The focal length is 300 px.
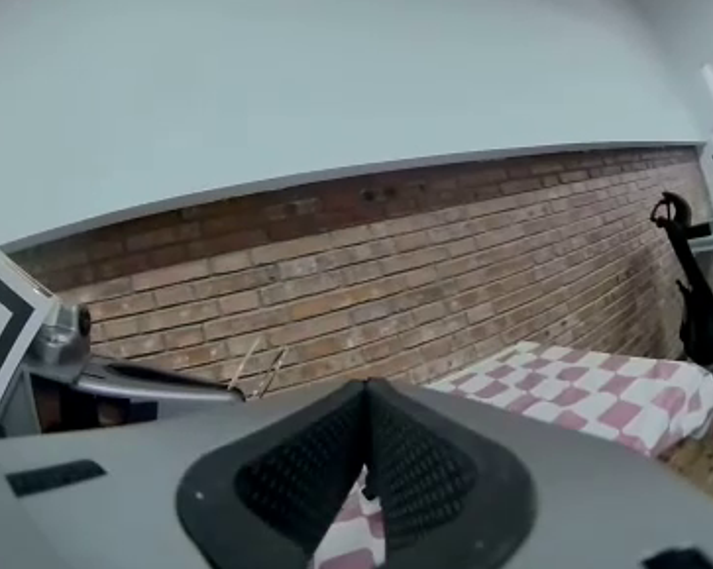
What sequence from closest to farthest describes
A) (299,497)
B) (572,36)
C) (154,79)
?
(299,497) < (154,79) < (572,36)

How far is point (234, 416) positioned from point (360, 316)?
2.613 ft

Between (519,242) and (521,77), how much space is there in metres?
0.671

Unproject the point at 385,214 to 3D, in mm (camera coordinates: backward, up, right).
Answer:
(-908, 218, 92)

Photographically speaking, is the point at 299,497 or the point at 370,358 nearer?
the point at 299,497

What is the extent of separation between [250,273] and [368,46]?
31.85 inches

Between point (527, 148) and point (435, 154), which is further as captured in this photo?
point (527, 148)

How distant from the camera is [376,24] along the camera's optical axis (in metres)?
0.777

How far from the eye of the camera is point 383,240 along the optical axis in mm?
903

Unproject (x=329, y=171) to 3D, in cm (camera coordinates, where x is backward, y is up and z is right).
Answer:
(-76.1, 30.3, -7.7)

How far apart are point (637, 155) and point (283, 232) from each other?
2.022m

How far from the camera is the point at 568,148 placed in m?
0.975

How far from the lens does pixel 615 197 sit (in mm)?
1156

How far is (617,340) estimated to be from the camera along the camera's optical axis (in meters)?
1.102

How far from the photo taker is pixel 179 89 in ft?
2.149

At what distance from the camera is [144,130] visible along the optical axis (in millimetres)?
640

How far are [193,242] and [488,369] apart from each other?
946 mm

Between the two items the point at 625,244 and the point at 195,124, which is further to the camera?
the point at 625,244

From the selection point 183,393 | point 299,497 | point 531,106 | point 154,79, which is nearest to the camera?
point 299,497

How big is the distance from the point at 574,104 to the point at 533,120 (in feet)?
1.115

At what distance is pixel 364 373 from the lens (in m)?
0.874

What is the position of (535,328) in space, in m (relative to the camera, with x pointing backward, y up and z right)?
(-1.000, -0.180, 0.656)

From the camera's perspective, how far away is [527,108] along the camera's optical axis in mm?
889
